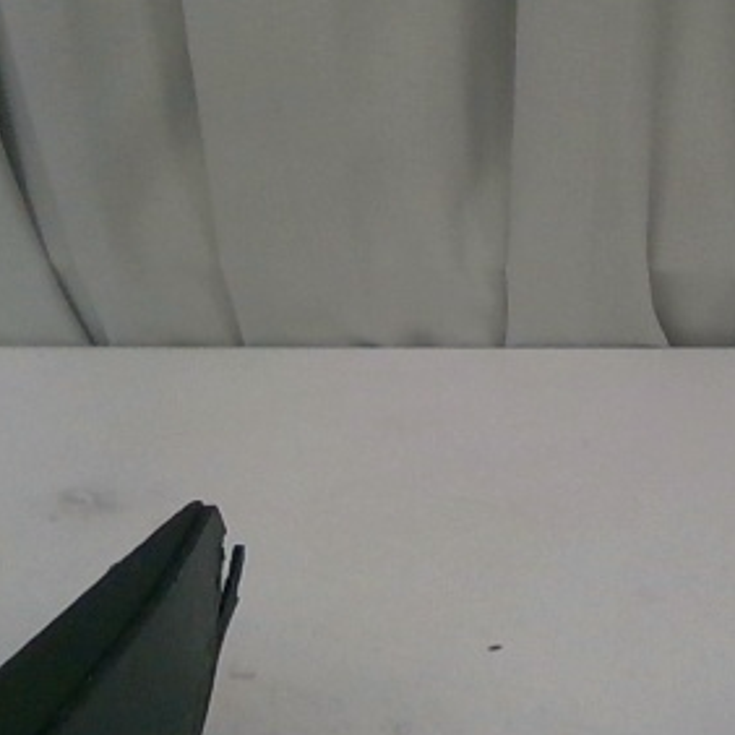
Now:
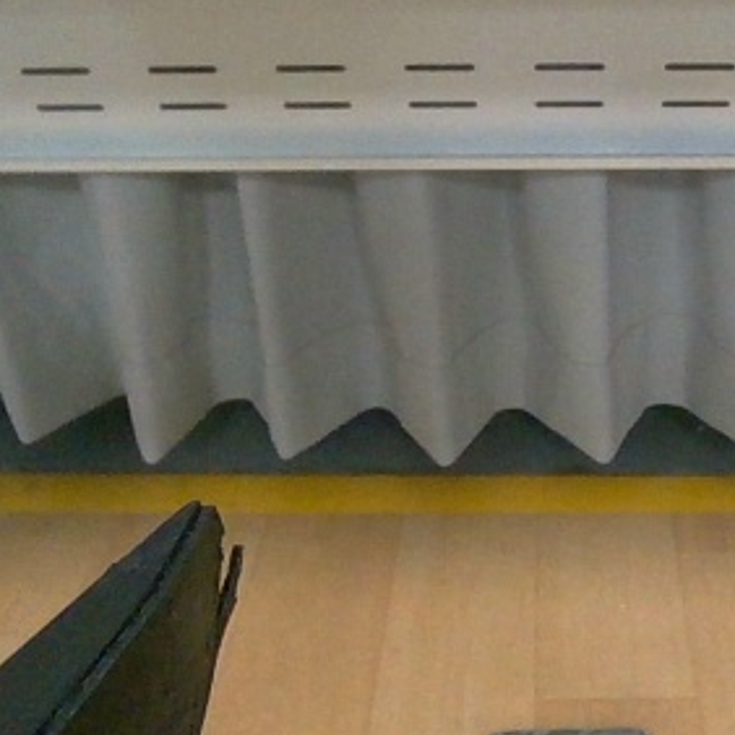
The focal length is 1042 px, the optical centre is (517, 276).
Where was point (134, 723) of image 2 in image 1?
on the gripper
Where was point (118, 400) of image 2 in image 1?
hidden
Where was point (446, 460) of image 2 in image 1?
hidden
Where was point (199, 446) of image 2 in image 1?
hidden
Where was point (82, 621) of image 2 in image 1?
on the gripper
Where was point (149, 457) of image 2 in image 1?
hidden
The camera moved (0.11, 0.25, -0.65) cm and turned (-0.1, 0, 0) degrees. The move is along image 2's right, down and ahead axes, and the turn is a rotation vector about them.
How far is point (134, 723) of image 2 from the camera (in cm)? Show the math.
In image 1: it moves with the camera, so can't triangulate
Depth ≈ 8.2 cm
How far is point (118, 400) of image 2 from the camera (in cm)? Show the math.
In image 1: hidden, so can't triangulate
Depth ≈ 101.5 cm
